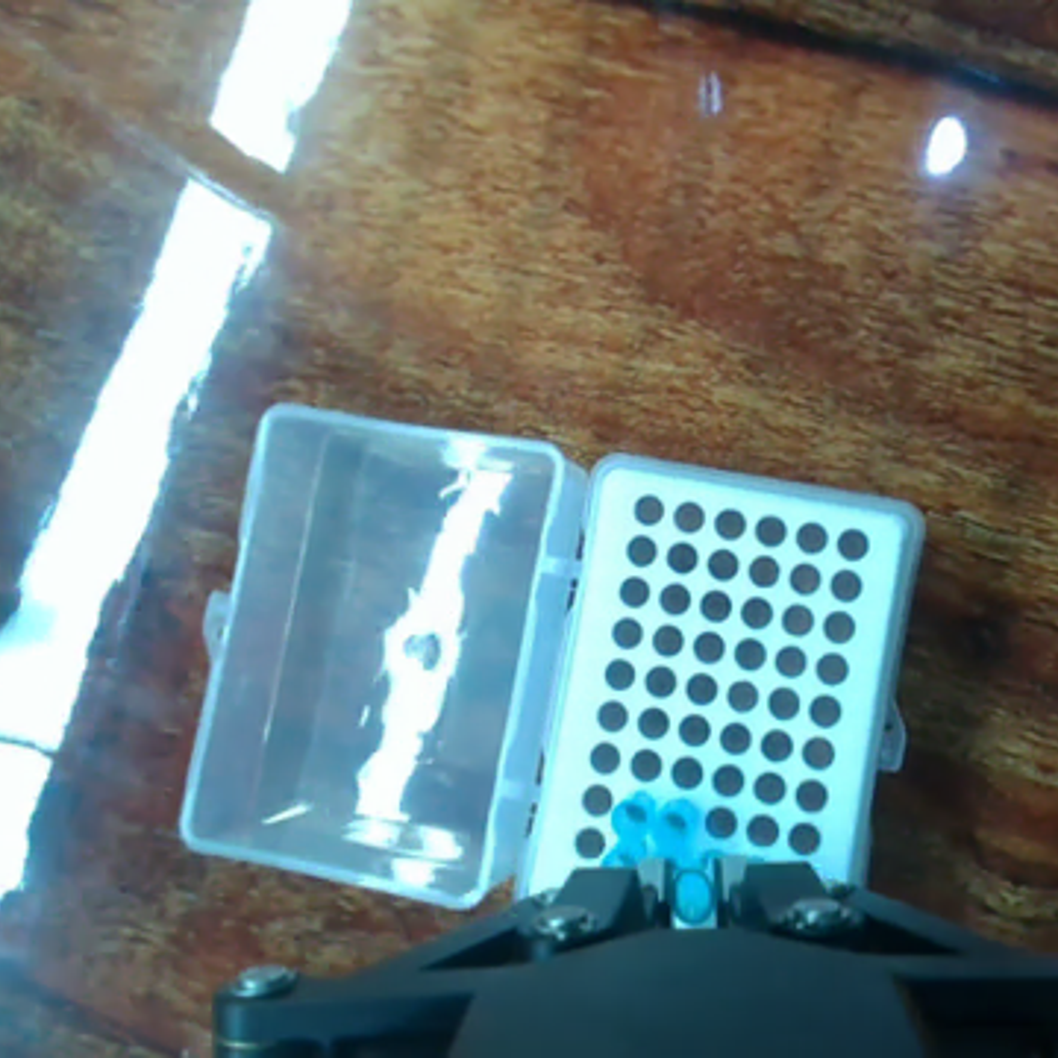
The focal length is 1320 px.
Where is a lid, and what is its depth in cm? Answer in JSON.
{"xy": [389, 645], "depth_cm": 39.2}
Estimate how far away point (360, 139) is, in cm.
40.5
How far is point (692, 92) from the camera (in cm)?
40.1
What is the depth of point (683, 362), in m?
0.396
